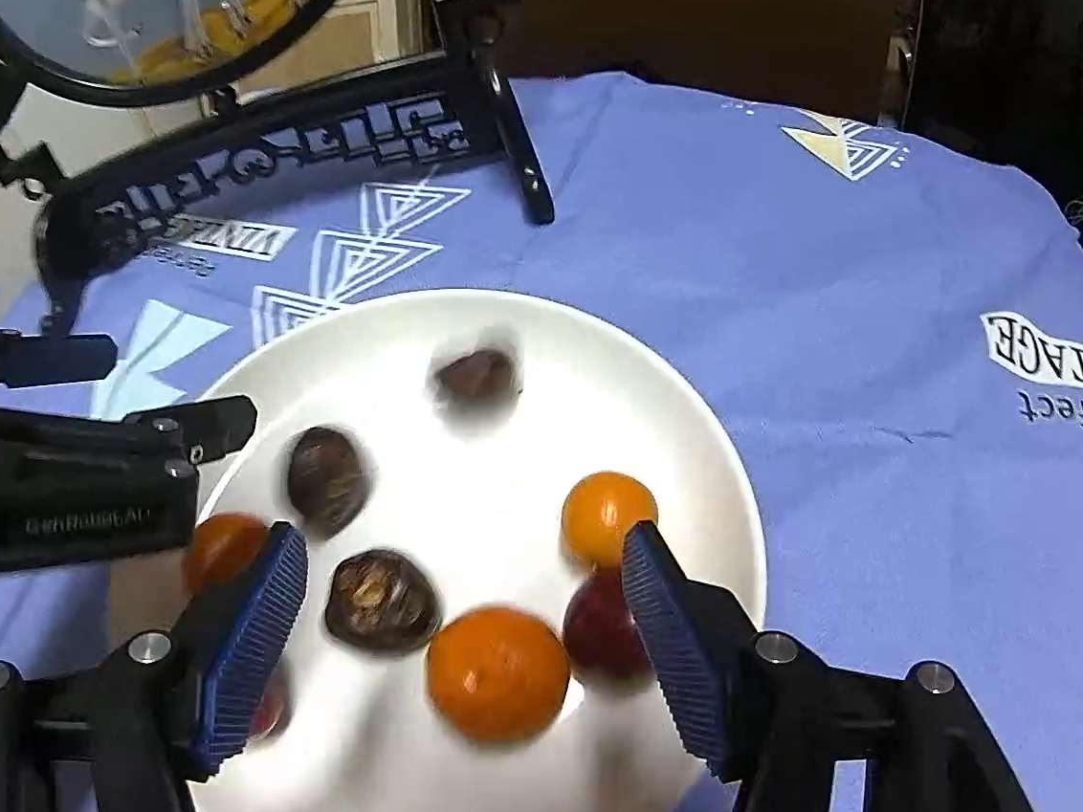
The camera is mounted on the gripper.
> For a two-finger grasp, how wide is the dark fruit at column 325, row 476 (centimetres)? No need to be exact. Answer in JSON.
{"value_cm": 3}
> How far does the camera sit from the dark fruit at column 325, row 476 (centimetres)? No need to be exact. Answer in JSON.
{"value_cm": 22}
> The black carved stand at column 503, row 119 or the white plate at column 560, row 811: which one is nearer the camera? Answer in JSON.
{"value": "white plate"}
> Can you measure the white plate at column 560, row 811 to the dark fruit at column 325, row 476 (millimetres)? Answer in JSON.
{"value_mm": 150}
